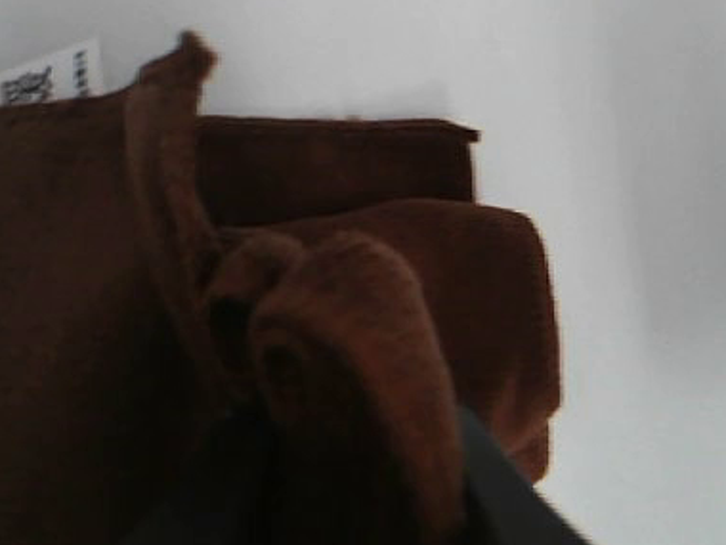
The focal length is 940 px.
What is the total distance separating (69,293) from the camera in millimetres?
183

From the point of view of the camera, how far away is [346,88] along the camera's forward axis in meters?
0.26

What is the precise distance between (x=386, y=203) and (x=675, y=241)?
0.342 feet

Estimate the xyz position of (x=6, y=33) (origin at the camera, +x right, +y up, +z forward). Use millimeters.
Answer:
(-85, 57, 222)

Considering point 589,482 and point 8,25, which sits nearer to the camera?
point 8,25

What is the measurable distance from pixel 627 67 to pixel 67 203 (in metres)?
0.18

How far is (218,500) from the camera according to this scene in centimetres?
9.3

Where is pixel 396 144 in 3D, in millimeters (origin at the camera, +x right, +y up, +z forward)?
(9, 35, 255)

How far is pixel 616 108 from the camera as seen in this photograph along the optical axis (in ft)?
0.95

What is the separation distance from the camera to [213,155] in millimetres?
235

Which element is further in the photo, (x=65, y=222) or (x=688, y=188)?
(x=688, y=188)

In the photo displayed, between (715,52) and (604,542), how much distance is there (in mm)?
158

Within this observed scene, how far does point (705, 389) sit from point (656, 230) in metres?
0.05

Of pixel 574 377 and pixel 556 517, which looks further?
pixel 574 377

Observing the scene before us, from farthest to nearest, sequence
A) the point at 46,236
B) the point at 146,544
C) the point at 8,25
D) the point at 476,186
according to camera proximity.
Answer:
the point at 476,186 → the point at 8,25 → the point at 46,236 → the point at 146,544

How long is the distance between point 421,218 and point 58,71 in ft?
0.32

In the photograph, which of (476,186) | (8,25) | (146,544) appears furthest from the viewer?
(476,186)

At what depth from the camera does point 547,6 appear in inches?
11.15

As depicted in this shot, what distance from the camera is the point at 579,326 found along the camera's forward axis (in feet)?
0.93

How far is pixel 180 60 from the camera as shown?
230 mm

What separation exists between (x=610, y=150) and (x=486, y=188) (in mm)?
47

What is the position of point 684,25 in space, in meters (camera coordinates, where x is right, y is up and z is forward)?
(0.103, 0.079, 0.303)

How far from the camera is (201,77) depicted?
0.769 feet
